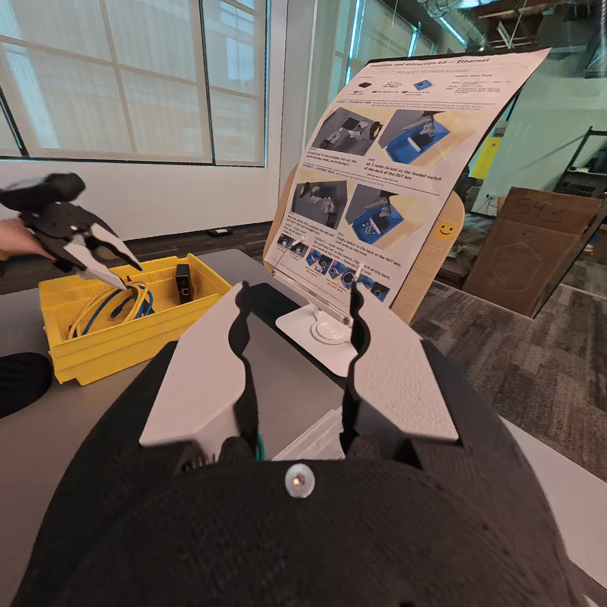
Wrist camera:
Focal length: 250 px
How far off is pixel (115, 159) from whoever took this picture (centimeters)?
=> Around 233.2 cm.
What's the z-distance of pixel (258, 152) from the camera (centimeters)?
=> Roughly 324.1 cm.
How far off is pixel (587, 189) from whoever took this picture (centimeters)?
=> I'd estimate 464.6 cm.
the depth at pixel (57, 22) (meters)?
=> The camera is 1.810 m from pixel (57, 22).
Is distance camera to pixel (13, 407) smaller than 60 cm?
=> yep
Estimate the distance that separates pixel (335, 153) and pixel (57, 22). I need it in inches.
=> It's about 112.4 in.
